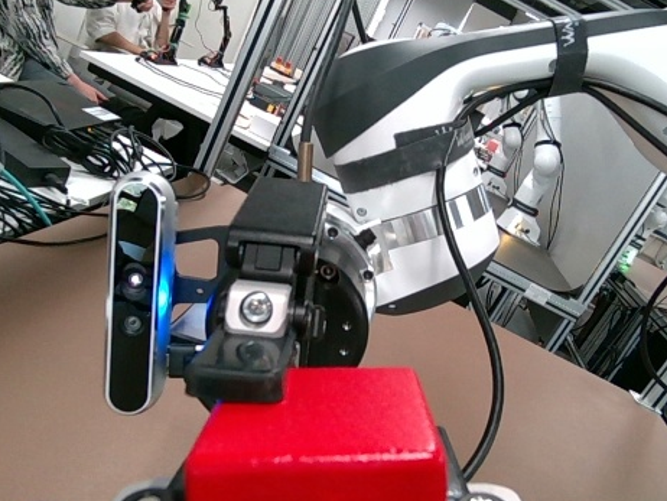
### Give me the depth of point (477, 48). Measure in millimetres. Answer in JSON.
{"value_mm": 363}

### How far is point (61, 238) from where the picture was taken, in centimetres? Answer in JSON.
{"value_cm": 79.9}

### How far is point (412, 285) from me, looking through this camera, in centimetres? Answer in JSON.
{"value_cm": 36.7}

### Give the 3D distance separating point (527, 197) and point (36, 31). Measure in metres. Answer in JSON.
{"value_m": 2.084}

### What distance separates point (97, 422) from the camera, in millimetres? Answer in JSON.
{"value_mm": 539}

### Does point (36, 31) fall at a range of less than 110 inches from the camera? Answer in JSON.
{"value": true}

